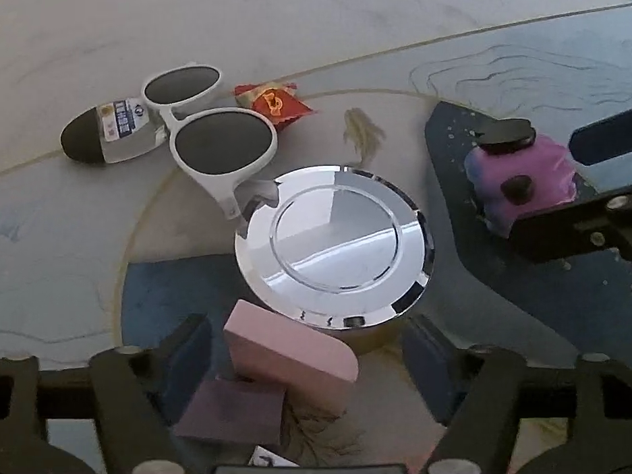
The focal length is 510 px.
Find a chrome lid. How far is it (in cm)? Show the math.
Position in the image: (340, 255)
Edges: (275, 205), (412, 304)
Size in the image = √((412 − 275)² + (304 − 205)²) = 169 px
True size ≈ 6.3 cm
Depth = focal length × true size / size in the image = 510 × 6.3 / 169 = 19.0 cm
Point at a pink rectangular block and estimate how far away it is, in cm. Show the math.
Position in the image: (272, 346)
Edges: (223, 329), (353, 384)
Size in the image = √((353 − 223)² + (384 − 329)²) = 141 px
True size ≈ 4.0 cm
Depth = focal length × true size / size in the image = 510 × 4.0 / 141 = 14.5 cm
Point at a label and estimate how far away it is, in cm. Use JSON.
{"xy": [119, 118], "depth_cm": 23.1}
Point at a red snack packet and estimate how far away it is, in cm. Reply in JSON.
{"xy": [272, 100], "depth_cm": 23.9}
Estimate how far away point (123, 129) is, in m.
0.23
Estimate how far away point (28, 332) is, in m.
0.17
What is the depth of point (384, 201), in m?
0.20
